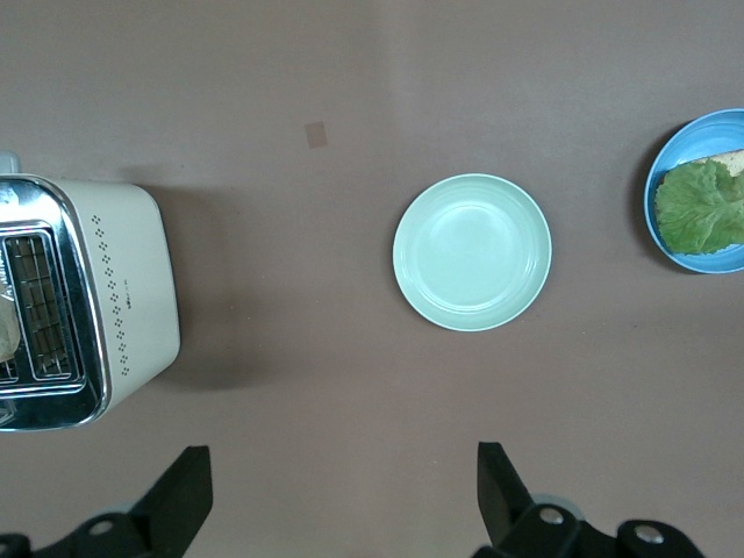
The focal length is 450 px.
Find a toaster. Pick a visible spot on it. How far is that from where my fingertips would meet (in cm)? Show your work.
Where the fingertips would meet: pixel (347, 454), depth ≈ 16.4 cm
Toaster: pixel (134, 280), depth ≈ 49.0 cm
Ahead = object depth − fingertip depth = 49.0 − 16.4 = 32.6 cm
Right of the fingertips ≈ -25.4 cm
Down from the fingertips ≈ -6.6 cm
Distance = √(ahead² + right² + down²) = √(32.6² + (-25.4)² + (-6.6)²) = 41.9 cm
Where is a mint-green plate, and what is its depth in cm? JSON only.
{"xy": [471, 250], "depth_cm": 57.9}
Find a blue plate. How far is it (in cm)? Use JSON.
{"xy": [693, 144], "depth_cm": 55.6}
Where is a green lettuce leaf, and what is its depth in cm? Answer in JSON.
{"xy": [701, 207], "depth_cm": 53.8}
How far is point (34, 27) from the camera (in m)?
0.547
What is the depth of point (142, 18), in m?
0.543
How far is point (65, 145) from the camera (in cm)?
57.1
